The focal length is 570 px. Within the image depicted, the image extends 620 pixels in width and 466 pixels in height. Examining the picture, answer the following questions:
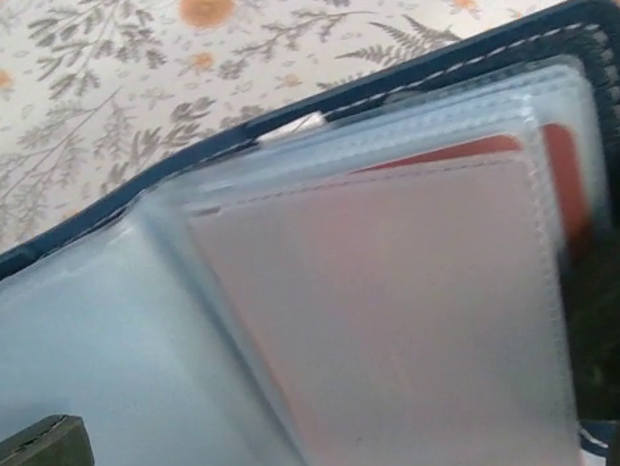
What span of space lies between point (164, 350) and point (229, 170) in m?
0.03

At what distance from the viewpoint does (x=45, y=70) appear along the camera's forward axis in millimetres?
412

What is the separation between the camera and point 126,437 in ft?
0.34

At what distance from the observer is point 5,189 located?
373mm

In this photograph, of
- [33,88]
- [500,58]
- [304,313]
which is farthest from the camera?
[33,88]

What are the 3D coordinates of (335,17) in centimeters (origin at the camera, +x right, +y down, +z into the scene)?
(2.0, -16.3, 43.7)

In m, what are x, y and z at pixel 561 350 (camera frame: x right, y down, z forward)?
(0.041, 0.019, 0.091)

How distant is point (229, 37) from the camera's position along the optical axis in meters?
0.43

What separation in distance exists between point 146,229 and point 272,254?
21 mm

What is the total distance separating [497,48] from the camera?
78 mm

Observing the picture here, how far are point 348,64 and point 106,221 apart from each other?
0.35 m

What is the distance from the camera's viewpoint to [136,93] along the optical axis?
0.41 metres

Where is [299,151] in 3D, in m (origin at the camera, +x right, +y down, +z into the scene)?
(-0.002, -0.013, 0.089)

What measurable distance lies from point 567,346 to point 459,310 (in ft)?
0.06

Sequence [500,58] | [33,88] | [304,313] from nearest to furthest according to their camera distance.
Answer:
1. [500,58]
2. [304,313]
3. [33,88]

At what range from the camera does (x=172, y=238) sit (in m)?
0.10

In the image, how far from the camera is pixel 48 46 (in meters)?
0.42

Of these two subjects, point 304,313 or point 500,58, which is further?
point 304,313

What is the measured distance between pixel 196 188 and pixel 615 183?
0.214 feet

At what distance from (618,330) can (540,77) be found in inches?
1.55

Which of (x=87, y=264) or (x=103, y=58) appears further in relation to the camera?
(x=103, y=58)

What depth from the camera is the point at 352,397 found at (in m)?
0.11
